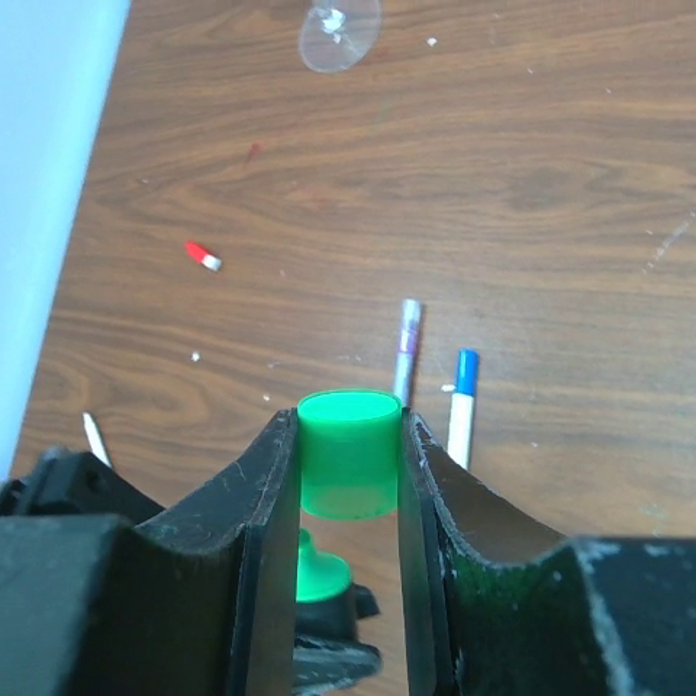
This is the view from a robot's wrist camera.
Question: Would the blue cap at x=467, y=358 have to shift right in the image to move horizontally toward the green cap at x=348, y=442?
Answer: no

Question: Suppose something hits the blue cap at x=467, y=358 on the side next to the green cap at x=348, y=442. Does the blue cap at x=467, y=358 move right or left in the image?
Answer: right

